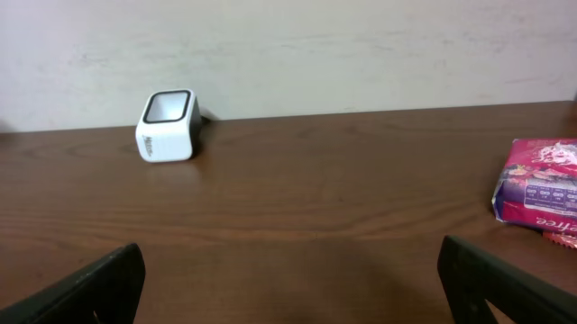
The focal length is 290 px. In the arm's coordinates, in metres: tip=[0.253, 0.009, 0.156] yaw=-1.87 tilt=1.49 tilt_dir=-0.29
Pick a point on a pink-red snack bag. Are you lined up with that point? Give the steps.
Pink-red snack bag: at (534, 202)
Where the gripper would land, going straight down: below the image
Error right in the image ≈ 0.240 m
Error up in the image ≈ 0.172 m
Image right, in the arm's axes = (cos(yaw), sin(yaw)) = (cos(-1.87), sin(-1.87)) = (-0.295, -0.956)
Image up, in the arm's axes = (-sin(yaw), cos(yaw)) = (0.956, -0.295)
Move = error right × image right + error up × image up = 0.240 × (-0.295, -0.956) + 0.172 × (0.956, -0.295) = (0.094, -0.280) m
Goal = tip + move = (0.253, 0.009) + (0.094, -0.280) = (0.347, -0.271) m
Distance to move = √(0.094² + (-0.280)²) = 0.295 m
Lined up (within 0.02 m)? 0.295 ≥ 0.02, so no
